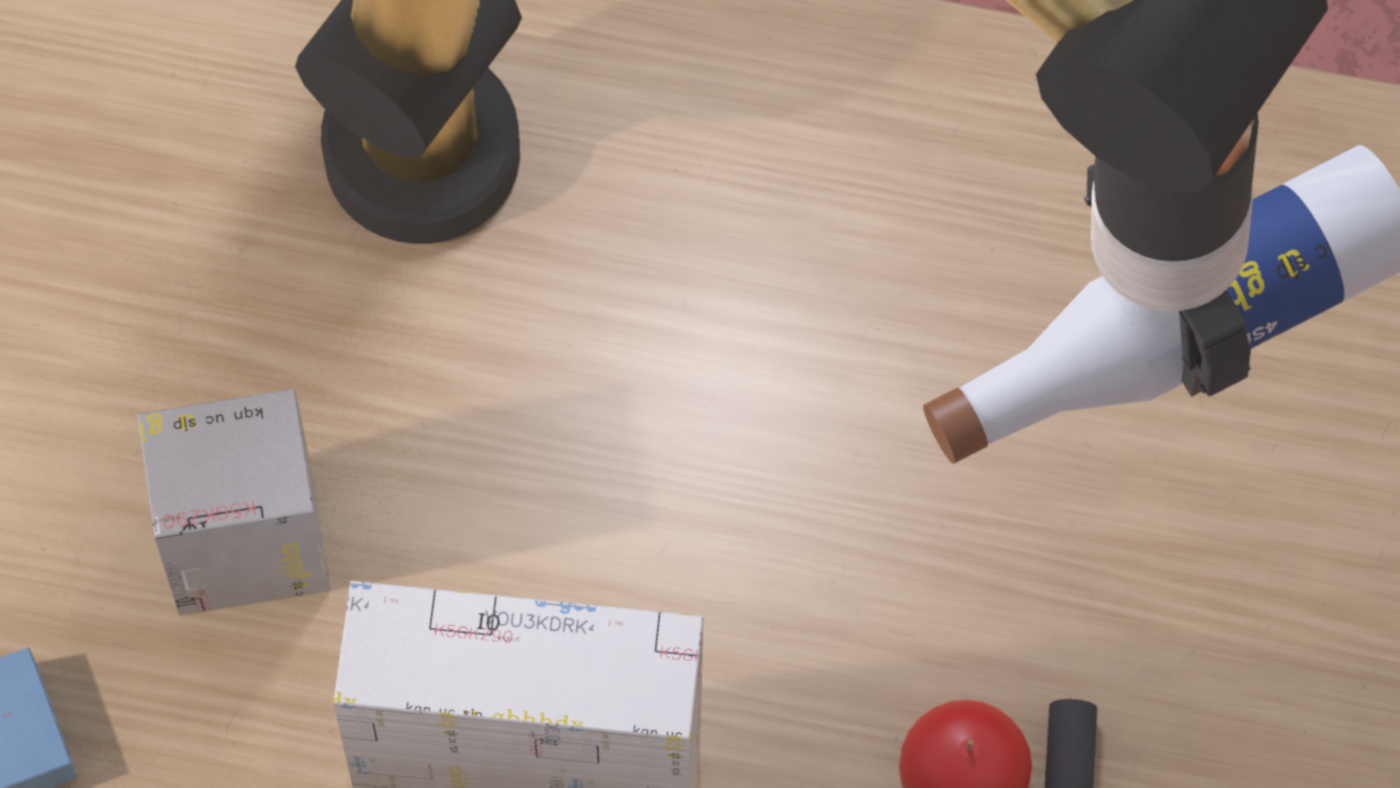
| nearer to lens (the bottle at (1140, 347) / the spot at (1028, 531)) | The bottle at (1140, 347). |
| d(the box at (516, 692), the spot at (1129, 274)) | 0.37 metres. |
| lens-to-box at (516, 692) distance | 2.08 metres. |
| lens-to-spot at (484, 759) distance | 2.14 metres. |
| relative depth the spot at (217, 206) wrt the spot at (1129, 274) | 0.51 metres. |
| the spot at (557, 312) camera depth | 2.39 metres. |
| d(the spot at (557, 312), the bottle at (1140, 347)) | 0.49 metres. |
| the spot at (187, 568) distance from lens | 2.27 metres. |
